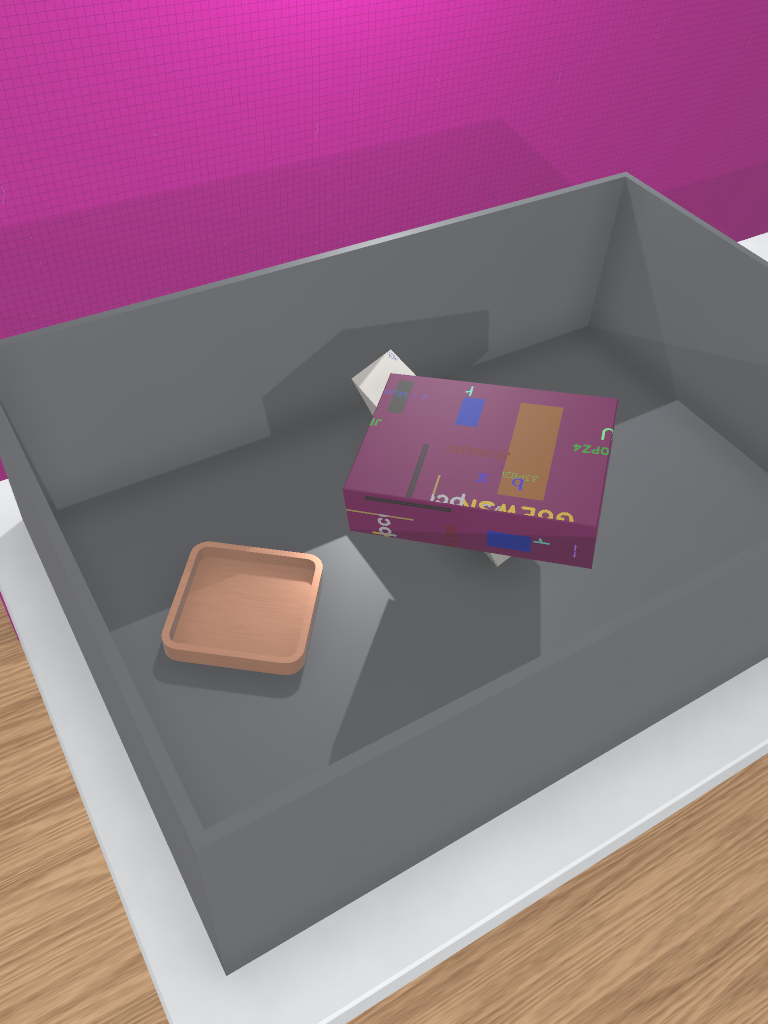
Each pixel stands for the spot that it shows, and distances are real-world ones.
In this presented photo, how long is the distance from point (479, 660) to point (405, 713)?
0.235 ft

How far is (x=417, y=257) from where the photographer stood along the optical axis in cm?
76.9

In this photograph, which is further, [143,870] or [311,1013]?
[143,870]

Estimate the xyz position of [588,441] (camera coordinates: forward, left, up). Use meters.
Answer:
(0.605, -0.137, 0.047)

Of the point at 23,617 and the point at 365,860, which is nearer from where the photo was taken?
the point at 365,860

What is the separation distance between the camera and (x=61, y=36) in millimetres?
867

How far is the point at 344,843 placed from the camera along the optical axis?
47.3 centimetres

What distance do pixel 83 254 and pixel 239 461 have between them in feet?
1.307

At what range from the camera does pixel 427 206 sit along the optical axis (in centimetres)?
123.8

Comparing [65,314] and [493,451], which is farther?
[65,314]

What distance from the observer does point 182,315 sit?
0.683 m

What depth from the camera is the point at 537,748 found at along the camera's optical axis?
0.537 metres

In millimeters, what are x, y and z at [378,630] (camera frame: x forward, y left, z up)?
(677, 4, -89)

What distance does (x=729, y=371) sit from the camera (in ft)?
2.670

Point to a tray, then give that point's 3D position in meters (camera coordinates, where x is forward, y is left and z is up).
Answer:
(244, 608), at (0.681, 0.105, -0.073)

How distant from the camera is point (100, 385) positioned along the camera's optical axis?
2.248 ft

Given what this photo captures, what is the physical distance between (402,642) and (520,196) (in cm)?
87.2

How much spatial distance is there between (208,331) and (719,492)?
0.458 m
